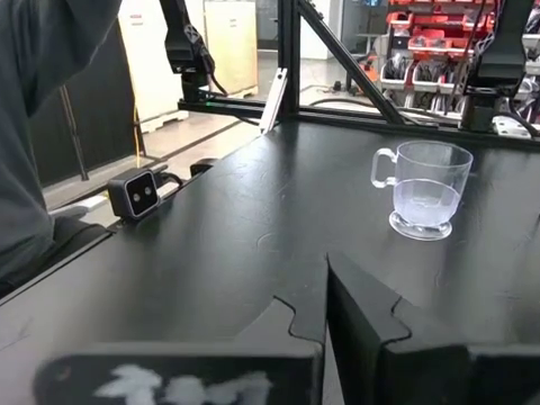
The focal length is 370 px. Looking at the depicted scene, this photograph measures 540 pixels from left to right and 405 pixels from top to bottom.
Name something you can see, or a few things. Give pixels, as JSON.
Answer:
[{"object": "clear glass cup", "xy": [429, 188]}]

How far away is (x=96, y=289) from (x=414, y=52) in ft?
6.442

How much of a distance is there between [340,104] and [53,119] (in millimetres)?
2084

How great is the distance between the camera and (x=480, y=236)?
37.0cm

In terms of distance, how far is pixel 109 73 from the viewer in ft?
8.120

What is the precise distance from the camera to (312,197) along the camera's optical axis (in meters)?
0.453

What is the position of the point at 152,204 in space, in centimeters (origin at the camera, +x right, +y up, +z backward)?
(-13.4, -0.2, -42.7)

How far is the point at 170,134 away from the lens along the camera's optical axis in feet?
10.421

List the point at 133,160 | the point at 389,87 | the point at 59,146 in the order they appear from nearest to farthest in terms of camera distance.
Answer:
the point at 389,87
the point at 59,146
the point at 133,160

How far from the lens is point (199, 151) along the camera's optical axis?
111.74 inches

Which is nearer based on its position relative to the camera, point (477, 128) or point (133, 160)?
point (477, 128)

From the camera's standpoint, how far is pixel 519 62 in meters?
0.550

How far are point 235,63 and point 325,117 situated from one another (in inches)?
121.35

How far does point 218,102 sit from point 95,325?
0.615m

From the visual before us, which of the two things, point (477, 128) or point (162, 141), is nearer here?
point (477, 128)

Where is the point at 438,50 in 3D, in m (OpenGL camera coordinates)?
(0.840, 0.761, -1.781)

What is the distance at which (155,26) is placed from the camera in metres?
2.817

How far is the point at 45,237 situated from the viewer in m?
0.677
